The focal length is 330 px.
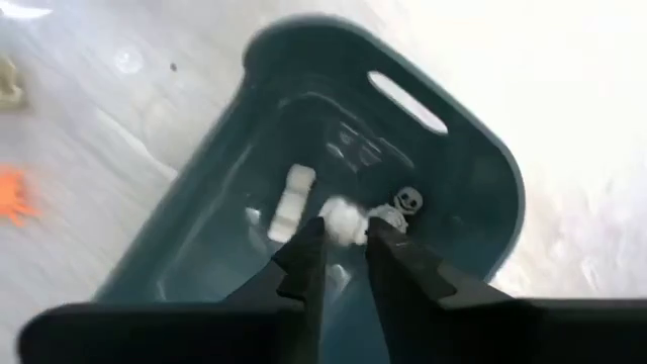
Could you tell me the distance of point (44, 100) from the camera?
0.466 feet

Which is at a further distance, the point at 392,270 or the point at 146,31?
the point at 146,31

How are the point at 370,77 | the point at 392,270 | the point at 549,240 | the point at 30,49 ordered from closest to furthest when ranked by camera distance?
the point at 392,270 < the point at 370,77 < the point at 30,49 < the point at 549,240

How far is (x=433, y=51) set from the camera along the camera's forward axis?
6.09 inches

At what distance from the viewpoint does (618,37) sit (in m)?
0.162

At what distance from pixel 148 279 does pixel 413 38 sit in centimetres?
16.8

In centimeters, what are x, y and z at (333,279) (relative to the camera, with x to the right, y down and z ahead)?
(0.6, 4.7, 15.5)

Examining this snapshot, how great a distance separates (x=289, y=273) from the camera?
0.068 metres

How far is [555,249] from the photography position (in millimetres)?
173

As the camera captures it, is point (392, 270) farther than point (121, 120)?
No

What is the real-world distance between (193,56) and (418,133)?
4.06 inches

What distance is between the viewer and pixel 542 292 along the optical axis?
17.6 cm

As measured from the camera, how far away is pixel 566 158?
0.168 m

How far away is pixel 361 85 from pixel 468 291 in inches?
3.12

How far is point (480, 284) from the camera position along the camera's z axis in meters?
0.066

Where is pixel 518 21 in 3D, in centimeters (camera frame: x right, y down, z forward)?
(9.5, -7.7, 15.7)

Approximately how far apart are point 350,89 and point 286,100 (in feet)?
0.093
